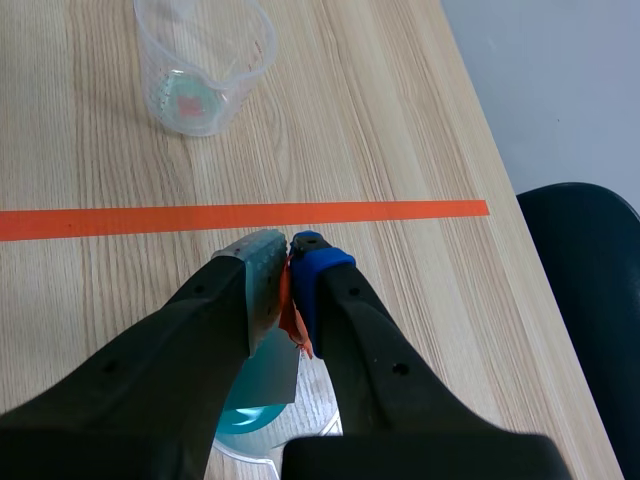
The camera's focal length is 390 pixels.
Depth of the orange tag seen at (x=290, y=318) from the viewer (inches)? Around 5.0 in.
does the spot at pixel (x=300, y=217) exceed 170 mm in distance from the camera Yes.
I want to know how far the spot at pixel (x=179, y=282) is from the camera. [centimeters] The depth is 27.5 cm.
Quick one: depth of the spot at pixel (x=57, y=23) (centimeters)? 29.9 cm from the camera.
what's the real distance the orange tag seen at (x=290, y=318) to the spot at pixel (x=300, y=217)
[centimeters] About 21.7 cm.
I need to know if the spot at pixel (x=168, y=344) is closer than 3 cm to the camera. No.
